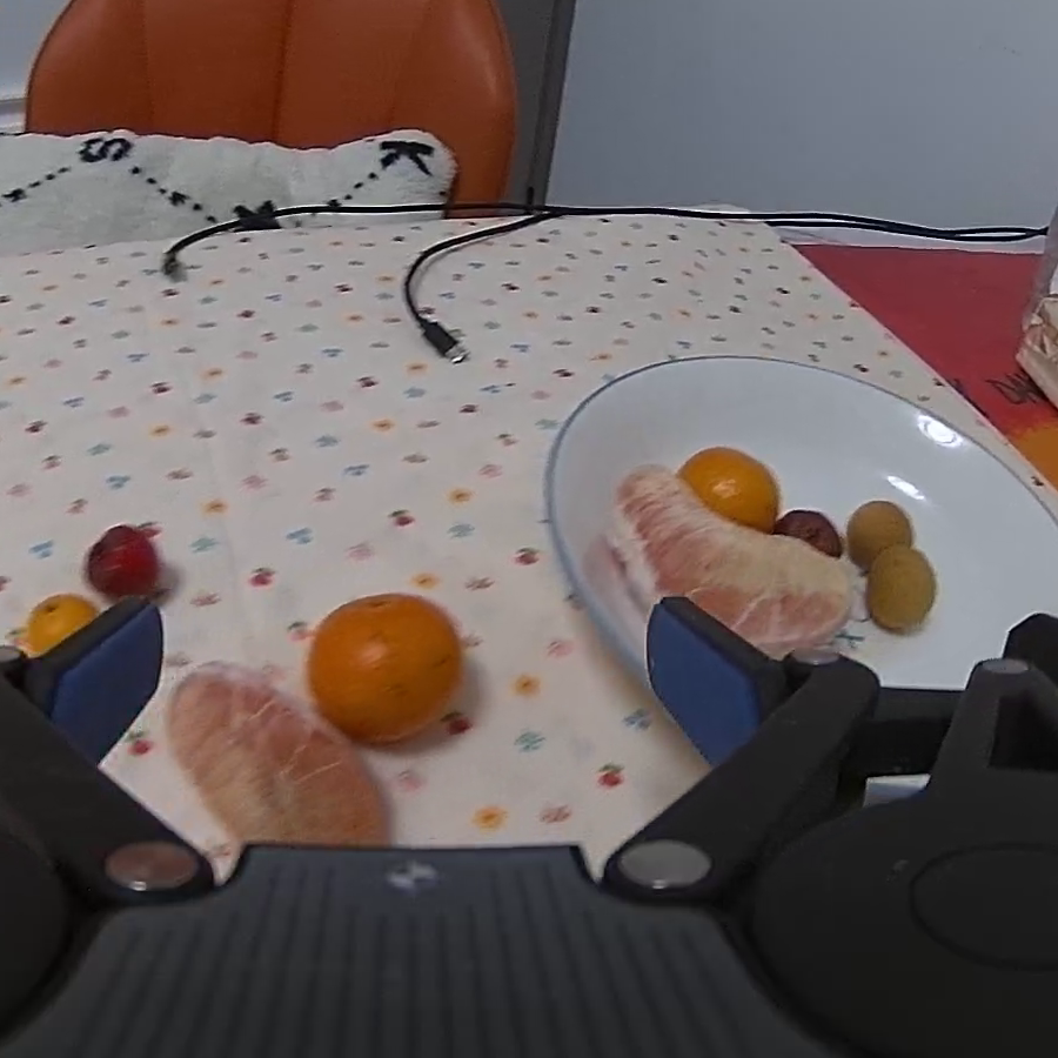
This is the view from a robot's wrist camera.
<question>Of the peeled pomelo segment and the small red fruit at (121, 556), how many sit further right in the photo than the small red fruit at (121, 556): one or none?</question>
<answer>One</answer>
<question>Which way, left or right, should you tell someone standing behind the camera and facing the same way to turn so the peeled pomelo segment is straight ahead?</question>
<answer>Right</answer>
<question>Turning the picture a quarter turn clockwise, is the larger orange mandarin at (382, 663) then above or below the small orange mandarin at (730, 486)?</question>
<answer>Above</answer>
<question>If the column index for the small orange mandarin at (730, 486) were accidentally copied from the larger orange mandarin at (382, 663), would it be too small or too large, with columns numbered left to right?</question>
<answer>Too small</answer>
